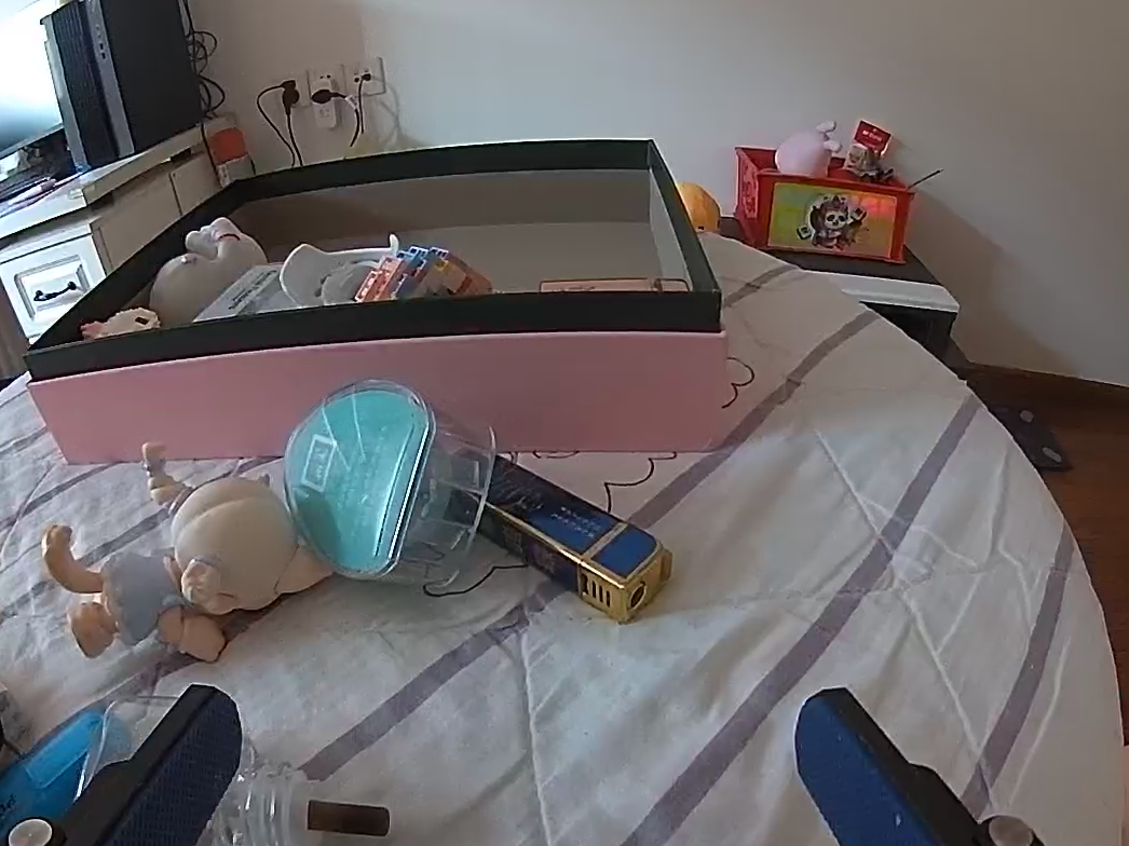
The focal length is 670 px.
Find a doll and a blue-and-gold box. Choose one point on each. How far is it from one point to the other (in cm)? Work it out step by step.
Doll: at (181, 572), depth ~ 17.4 cm
Blue-and-gold box: at (581, 540), depth ~ 17.9 cm
Offset in the image plane ~ 11.4 cm
Depth offset = 17.9 - 17.4 = 0.5 cm
Total distance = sqrt(offset in the image plane**2 + depth offset**2) = sqrt(11.4**2 + 0.5**2) = 11.4 cm
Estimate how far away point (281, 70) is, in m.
1.162
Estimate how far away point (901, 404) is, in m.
0.232
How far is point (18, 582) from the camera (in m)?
0.202
